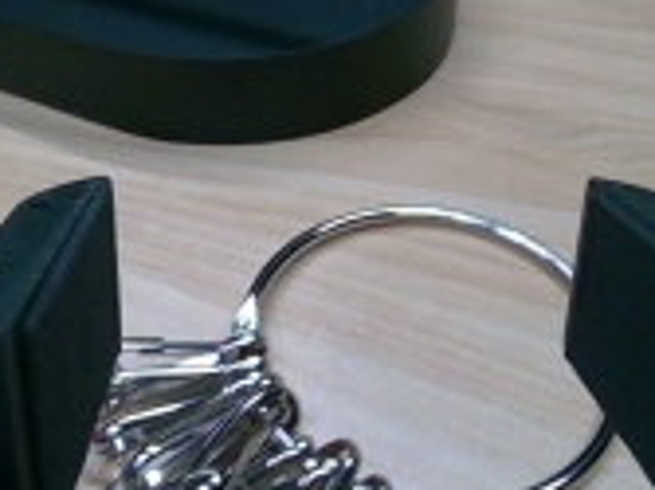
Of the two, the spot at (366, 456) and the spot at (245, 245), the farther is the spot at (245, 245).
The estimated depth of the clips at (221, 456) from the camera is 16 centimetres.
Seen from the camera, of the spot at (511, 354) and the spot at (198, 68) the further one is the spot at (198, 68).
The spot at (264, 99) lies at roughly 24 centimetres from the camera.
